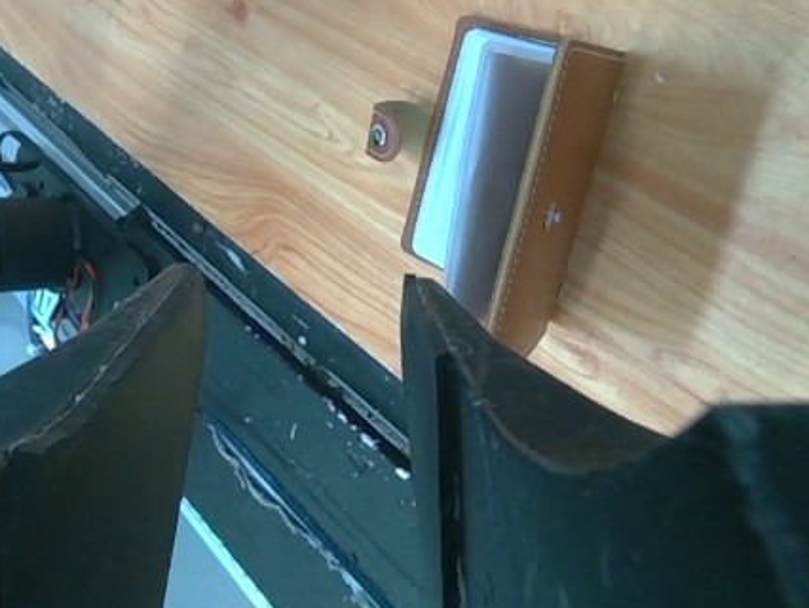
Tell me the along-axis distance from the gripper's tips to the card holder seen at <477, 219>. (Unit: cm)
11.2 cm
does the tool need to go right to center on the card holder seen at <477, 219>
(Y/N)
Y
